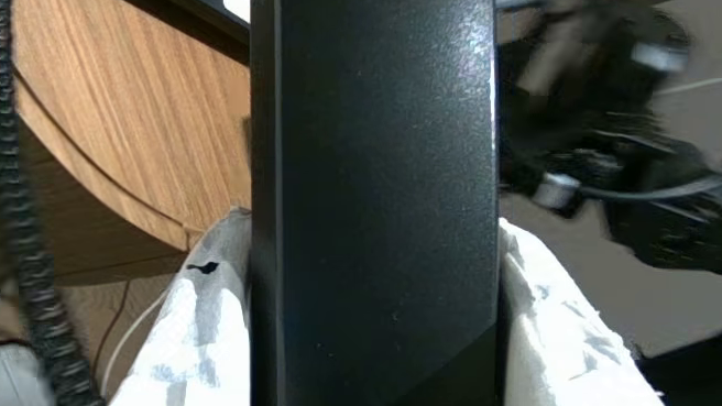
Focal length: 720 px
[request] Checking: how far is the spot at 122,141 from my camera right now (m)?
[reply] Around 0.391 m.
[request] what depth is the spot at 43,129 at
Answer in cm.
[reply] Close to 34.1 cm.
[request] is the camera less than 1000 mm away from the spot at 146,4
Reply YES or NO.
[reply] YES
